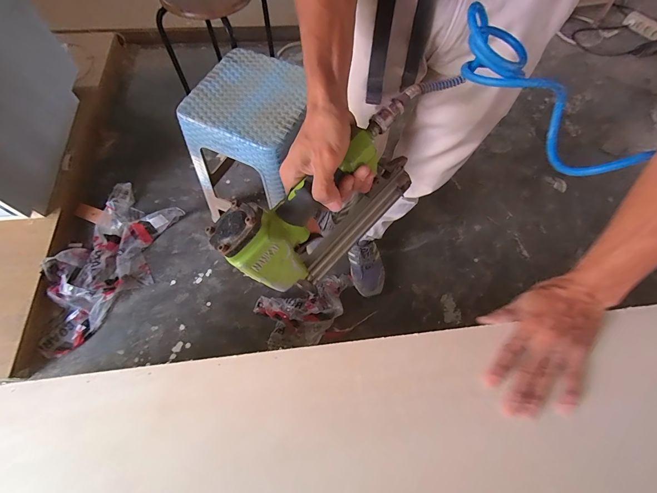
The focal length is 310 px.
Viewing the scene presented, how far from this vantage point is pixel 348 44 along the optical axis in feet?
1.137

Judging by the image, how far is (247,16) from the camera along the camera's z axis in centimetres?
110.5

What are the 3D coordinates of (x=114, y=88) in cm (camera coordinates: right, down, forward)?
(-87.2, -64.4, 128.6)

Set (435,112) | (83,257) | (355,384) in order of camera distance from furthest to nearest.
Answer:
(83,257) > (435,112) > (355,384)

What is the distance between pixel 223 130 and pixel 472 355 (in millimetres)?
651

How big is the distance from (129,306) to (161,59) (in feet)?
3.721

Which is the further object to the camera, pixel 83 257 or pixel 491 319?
pixel 83 257

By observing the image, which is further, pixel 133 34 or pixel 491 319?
pixel 133 34

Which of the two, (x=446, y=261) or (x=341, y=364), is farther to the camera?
(x=446, y=261)

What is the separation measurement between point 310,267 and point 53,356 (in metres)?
0.968

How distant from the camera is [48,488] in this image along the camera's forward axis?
32.7 centimetres

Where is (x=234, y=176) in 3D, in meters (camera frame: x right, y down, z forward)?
(-0.353, -0.262, 1.183)

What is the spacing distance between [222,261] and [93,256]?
0.387 m

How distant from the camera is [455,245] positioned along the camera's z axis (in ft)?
3.641

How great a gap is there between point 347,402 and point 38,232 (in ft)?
3.811

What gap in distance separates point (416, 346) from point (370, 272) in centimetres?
60.0

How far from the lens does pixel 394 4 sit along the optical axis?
41.5cm

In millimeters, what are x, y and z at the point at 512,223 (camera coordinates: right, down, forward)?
(649, -81, 1108)

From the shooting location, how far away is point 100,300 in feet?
3.132

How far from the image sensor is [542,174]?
1221 millimetres

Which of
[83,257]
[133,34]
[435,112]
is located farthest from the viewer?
[133,34]

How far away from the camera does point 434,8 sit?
0.404m

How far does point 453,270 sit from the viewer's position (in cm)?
106.5
